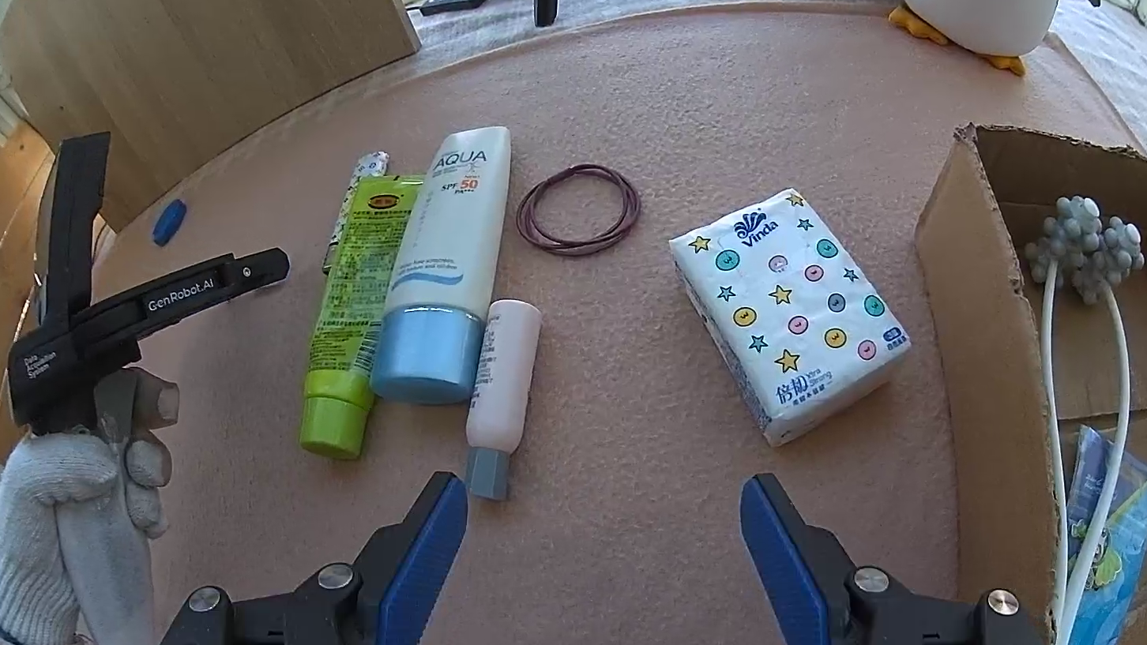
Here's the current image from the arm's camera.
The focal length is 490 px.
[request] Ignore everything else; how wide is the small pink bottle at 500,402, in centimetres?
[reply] 1.9cm
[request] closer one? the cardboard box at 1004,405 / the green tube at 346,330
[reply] the cardboard box
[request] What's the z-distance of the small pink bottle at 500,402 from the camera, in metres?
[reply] 0.164m
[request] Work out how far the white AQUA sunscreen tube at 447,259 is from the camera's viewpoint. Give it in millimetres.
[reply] 181mm
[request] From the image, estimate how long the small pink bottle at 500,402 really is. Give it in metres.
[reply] 0.071m
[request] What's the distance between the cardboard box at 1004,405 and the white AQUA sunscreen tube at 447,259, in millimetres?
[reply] 197mm
